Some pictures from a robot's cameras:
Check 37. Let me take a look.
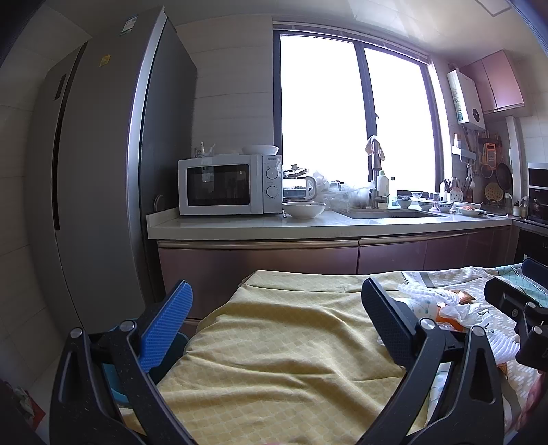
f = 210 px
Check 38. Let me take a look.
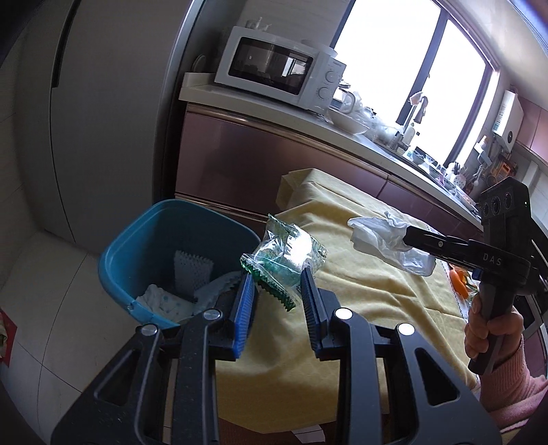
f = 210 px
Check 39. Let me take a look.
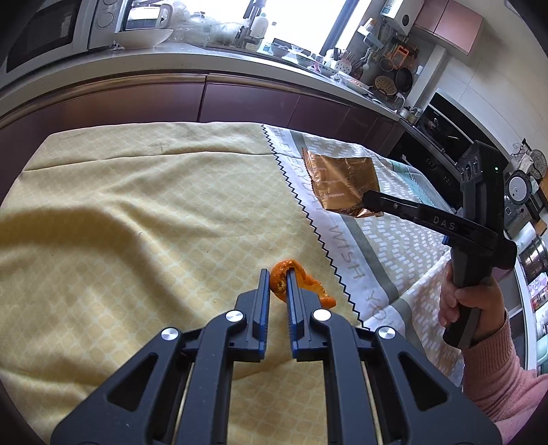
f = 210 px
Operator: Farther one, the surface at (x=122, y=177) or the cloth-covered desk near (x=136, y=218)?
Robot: the surface at (x=122, y=177)
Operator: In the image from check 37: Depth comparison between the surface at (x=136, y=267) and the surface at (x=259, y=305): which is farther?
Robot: the surface at (x=136, y=267)
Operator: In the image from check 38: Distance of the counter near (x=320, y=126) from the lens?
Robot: 0.577 metres
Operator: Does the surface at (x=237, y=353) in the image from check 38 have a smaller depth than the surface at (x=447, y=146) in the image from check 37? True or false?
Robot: true
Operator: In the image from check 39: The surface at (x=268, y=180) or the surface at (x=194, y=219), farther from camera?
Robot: the surface at (x=268, y=180)
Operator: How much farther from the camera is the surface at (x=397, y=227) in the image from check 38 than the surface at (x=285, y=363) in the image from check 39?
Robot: 0.064 metres
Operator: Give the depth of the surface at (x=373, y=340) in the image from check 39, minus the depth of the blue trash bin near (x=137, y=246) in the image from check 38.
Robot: -0.204 metres
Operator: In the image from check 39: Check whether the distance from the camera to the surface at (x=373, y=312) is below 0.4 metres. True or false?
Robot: true
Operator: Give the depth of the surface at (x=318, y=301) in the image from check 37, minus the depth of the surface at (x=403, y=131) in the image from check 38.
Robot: -0.655 metres
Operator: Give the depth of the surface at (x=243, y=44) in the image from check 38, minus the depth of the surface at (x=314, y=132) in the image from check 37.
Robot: -0.752 metres
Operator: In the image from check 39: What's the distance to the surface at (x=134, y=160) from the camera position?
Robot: 0.187 metres
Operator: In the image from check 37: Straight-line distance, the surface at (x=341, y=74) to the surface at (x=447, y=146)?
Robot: 1.064 metres
